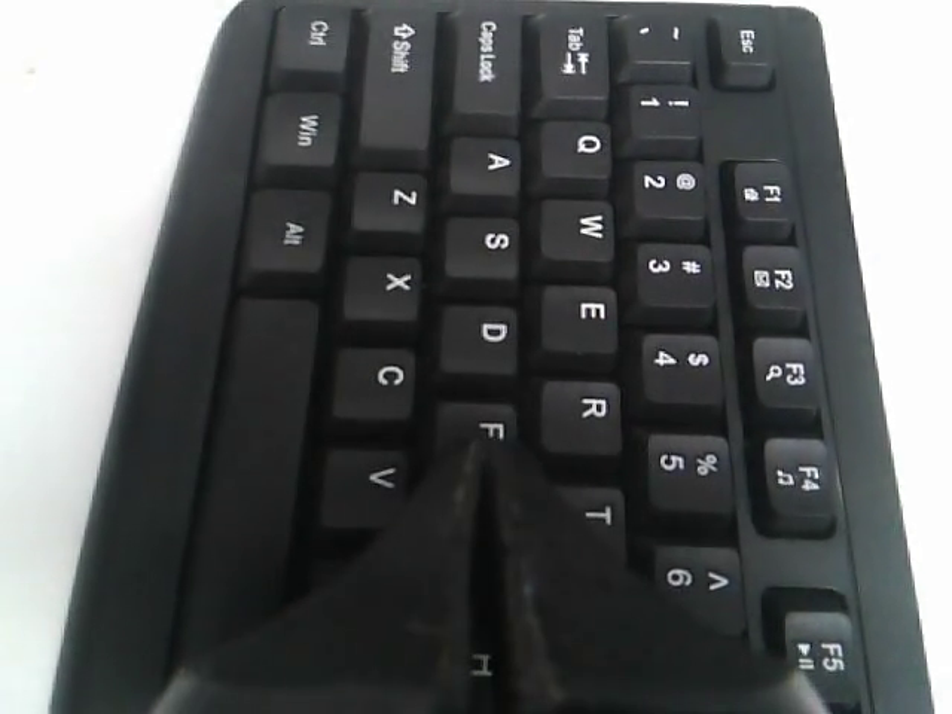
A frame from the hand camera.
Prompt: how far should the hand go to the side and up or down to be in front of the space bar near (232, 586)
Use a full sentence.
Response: To center the space bar near (232, 586) on the tool axis, the gripper moves 4.2 centimetres left and 1.0 centimetres down.

